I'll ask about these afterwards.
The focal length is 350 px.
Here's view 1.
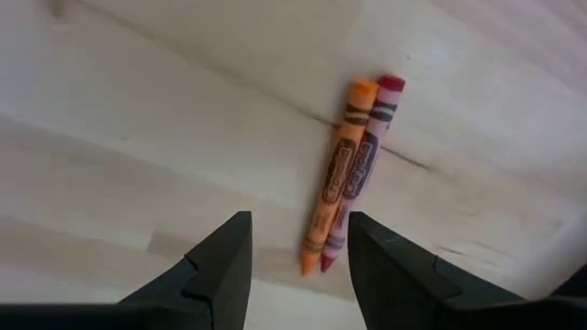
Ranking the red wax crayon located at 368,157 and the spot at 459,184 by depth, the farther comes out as the spot at 459,184.
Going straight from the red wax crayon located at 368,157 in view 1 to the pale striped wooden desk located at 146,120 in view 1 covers 81 mm.
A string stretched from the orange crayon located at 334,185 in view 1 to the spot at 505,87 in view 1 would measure 73 mm.
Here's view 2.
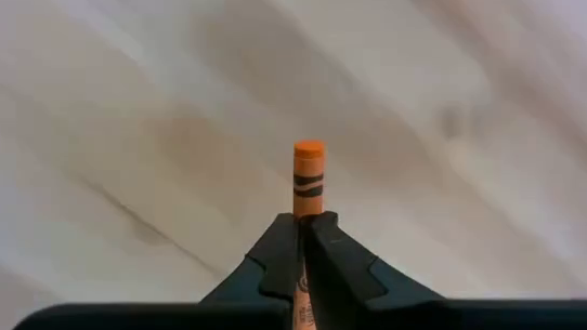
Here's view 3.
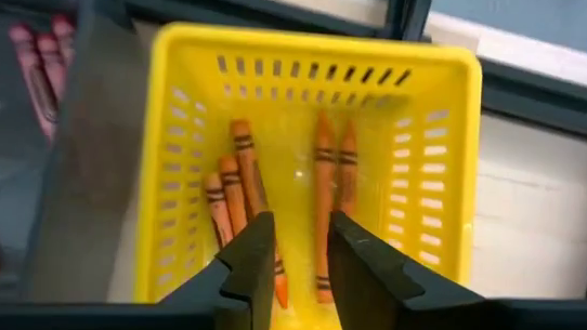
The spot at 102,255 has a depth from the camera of 147 mm.
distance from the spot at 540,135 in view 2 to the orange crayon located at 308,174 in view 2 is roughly 97 mm
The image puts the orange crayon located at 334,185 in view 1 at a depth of 139 mm.
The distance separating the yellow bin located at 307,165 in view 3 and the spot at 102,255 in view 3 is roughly 101 mm.
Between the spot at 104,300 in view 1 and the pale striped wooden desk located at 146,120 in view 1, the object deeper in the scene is the spot at 104,300 in view 1.
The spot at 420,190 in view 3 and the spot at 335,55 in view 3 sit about 68 mm from each other.
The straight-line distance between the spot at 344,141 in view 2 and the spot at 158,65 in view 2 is 69 mm.
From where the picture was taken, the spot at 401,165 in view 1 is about 145 mm away.
